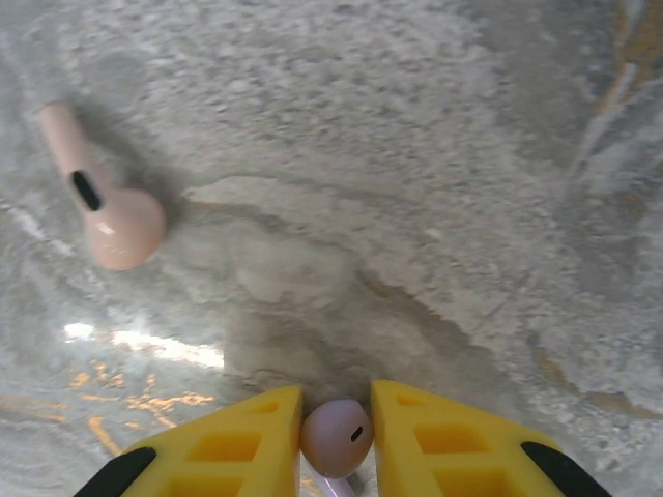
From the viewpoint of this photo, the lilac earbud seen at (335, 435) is 8.5 cm away.
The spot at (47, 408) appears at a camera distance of 9.5 cm.
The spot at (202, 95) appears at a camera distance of 7.8 cm.
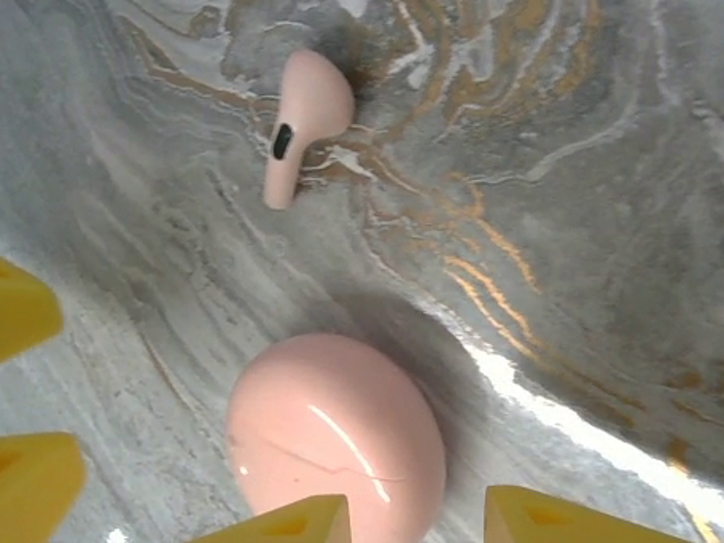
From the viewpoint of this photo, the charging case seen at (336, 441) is 11.2 cm away.
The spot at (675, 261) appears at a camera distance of 9.2 cm.
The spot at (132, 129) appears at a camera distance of 15.8 cm.
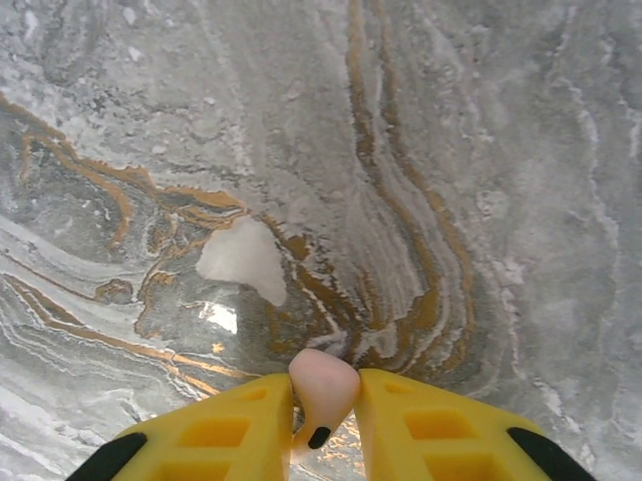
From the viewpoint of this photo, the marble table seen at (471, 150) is 7.7 cm away.
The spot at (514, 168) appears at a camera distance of 7.7 cm.
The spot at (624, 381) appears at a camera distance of 8.7 cm.
